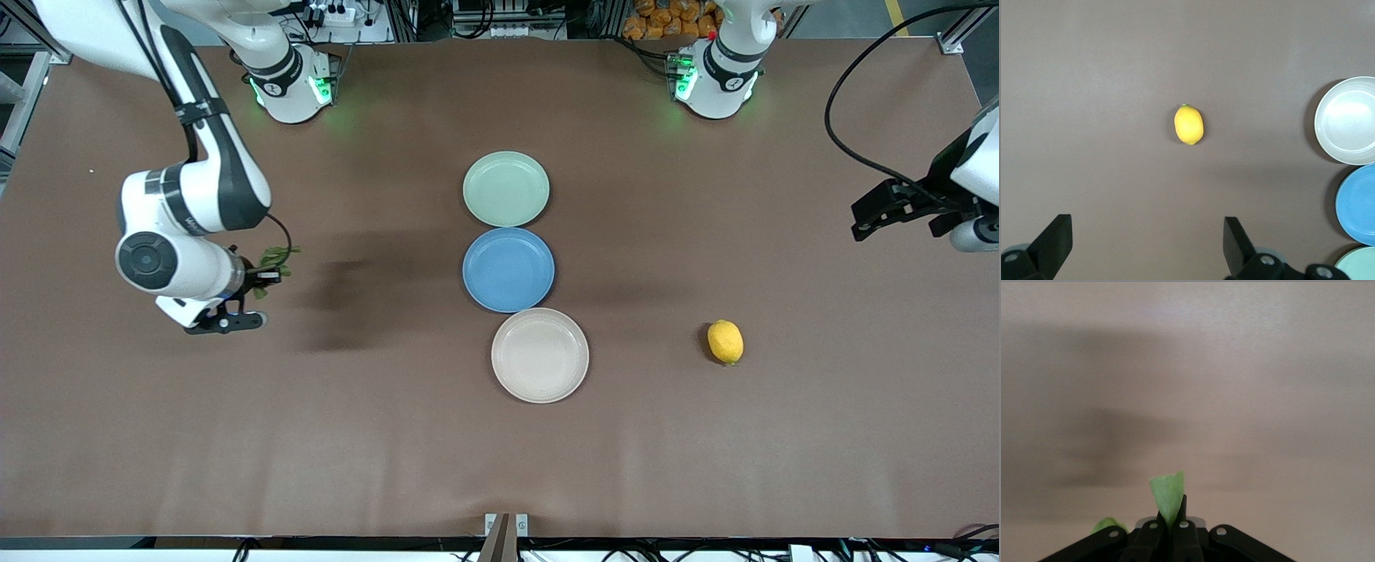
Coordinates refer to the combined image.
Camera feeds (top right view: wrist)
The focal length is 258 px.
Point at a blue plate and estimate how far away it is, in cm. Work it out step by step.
Pixel: (1358, 205)
Opposite edges: (1355, 170), (1355, 239)
Span in pixels = 239 - 170 = 69 px
Real span ≈ 16.3 cm
Depth = focal length * real span / span in pixels = 258 * 16.3 / 69 = 60.9 cm
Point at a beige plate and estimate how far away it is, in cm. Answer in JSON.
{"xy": [1348, 119], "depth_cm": 57.8}
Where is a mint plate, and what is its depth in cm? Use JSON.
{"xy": [1358, 269], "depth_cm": 60.7}
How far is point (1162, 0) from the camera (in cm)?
59.3
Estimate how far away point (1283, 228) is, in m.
0.621
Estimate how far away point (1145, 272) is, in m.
0.653
